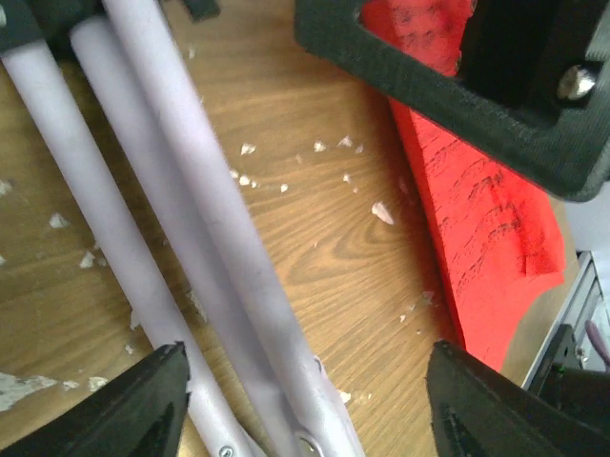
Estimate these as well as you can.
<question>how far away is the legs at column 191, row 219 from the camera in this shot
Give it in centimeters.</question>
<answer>11.7 cm</answer>
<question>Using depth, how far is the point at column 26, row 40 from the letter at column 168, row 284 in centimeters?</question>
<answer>I don't see any letter in this image.</answer>
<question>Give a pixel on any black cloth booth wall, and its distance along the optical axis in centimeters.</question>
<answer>I can't see the black cloth booth wall here.</answer>
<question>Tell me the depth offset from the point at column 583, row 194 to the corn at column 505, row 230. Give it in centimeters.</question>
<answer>No corn in view, so I can't say.</answer>
